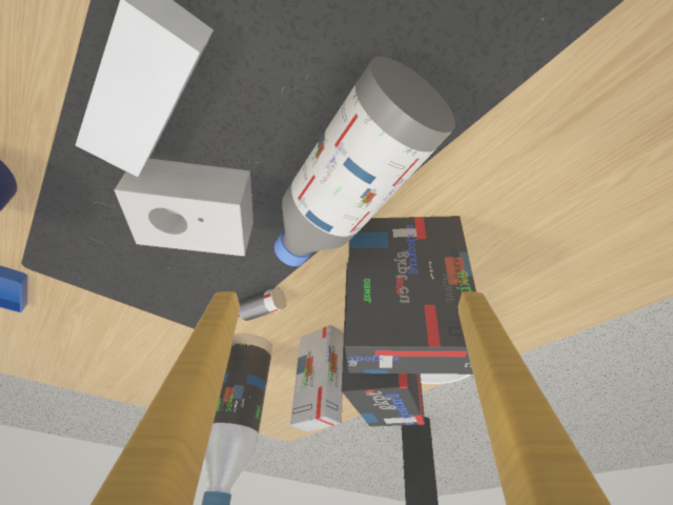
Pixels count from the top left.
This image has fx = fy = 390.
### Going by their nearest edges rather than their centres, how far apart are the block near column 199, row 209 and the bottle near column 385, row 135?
About 24 mm

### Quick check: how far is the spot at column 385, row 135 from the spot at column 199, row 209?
About 154 mm

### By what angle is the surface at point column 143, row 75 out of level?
About 0 degrees

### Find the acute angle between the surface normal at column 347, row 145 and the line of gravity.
About 45 degrees

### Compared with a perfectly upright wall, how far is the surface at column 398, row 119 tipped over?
About 71 degrees

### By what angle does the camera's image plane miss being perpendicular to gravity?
About 50 degrees

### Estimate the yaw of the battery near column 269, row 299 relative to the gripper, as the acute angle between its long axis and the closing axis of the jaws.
About 31 degrees

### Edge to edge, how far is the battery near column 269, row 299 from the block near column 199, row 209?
About 93 mm

